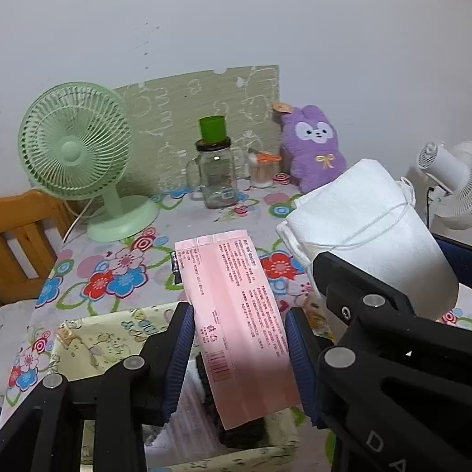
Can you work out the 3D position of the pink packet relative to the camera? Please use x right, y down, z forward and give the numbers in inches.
(0.0, 1.4, 4.7)
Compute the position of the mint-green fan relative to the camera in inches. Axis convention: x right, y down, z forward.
(-10.1, -6.4, 14.4)
